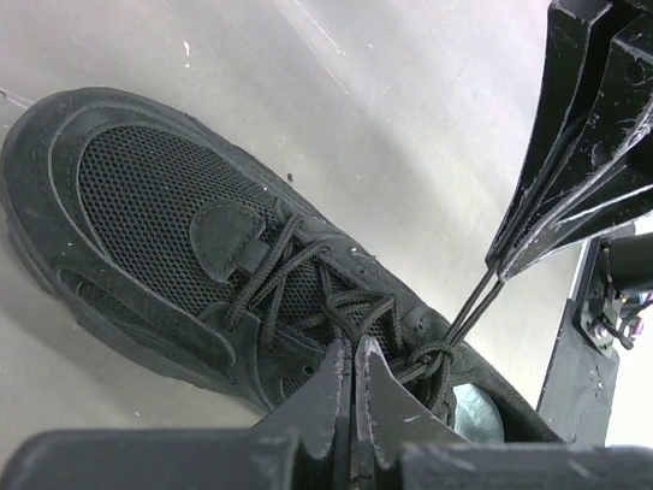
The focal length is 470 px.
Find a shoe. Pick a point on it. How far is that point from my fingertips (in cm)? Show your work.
Where the fingertips would meet: pixel (354, 350), depth ≈ 14.9 cm
Shoe: pixel (180, 252), depth ≈ 15.3 cm
Forward = object depth - fingertip depth = 15.3 - 14.9 = 0.4 cm
Right of the fingertips ≈ -5.7 cm
Down from the fingertips ≈ -3.1 cm
Total distance = sqrt(forward^2 + right^2 + down^2) = sqrt(0.4^2 + (-5.7)^2 + (-3.1)^2) = 6.5 cm
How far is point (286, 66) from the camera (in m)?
0.28
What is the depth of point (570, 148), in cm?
18.5
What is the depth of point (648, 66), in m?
0.14
